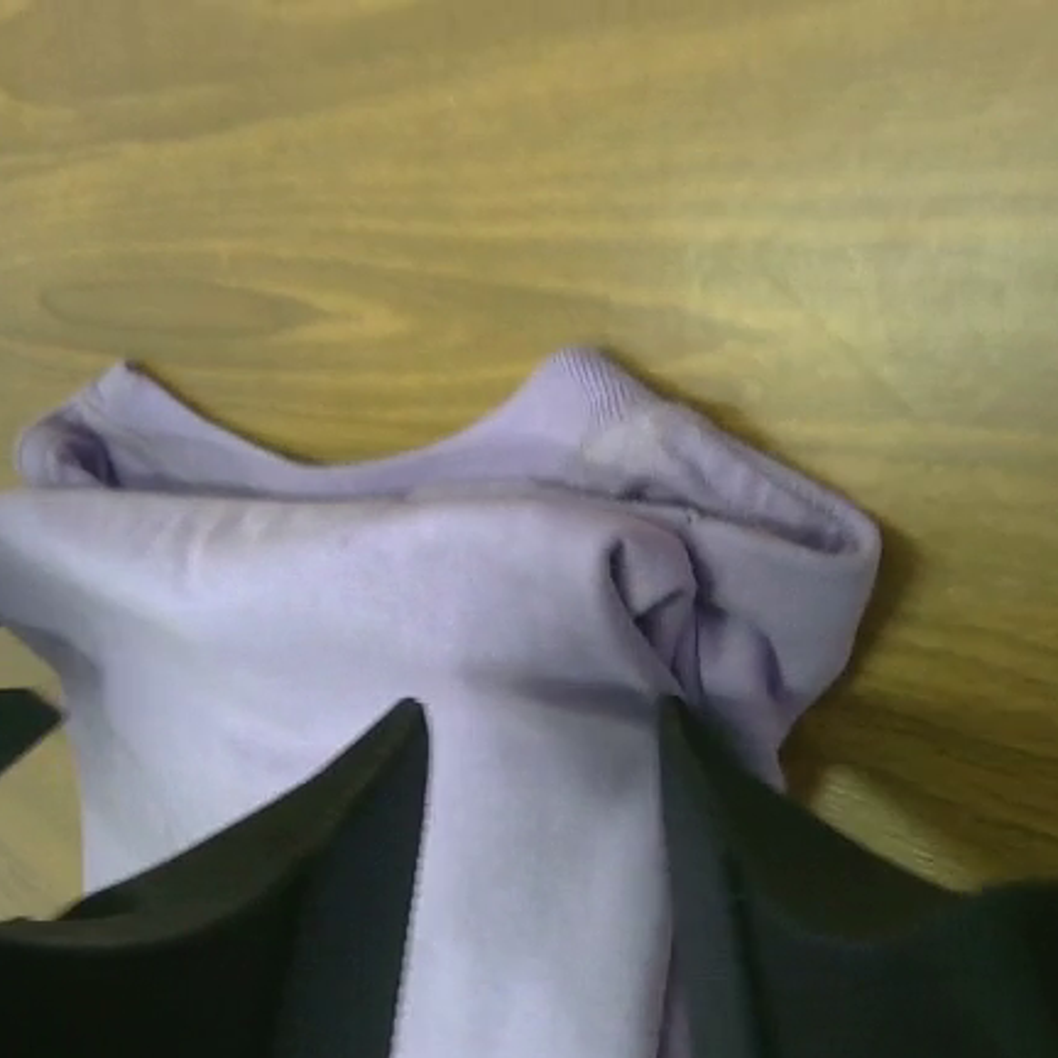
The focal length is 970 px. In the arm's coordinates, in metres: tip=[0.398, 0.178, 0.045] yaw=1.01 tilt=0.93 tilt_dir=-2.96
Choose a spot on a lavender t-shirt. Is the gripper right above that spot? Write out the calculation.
Lavender t-shirt: at (277, 589)
Where the gripper would land: (578, 704)
Offset right in the picture ~ -0.068 m
Offset up in the picture ~ 0.012 m
Picture right, in the arm's axes = (cos(yaw), sin(yaw)) = (cos(1.01), sin(1.01)) = (0.532, 0.847)
Picture up, in the arm's axes = (-sin(yaw), cos(yaw)) = (-0.847, 0.532)
Move = offset right * picture right + offset up * picture up = -0.068 * (0.532, 0.847) + 0.012 * (-0.847, 0.532) = (-0.046, -0.051) m
Target = tip + move = (0.398, 0.178) + (-0.046, -0.051) = (0.352, 0.127) m
Distance to move = sqrt((-0.046)**2 + (-0.051)**2) = 0.069 m
Lined up (within 0.02 m)? 0.069 >= 0.02, so no
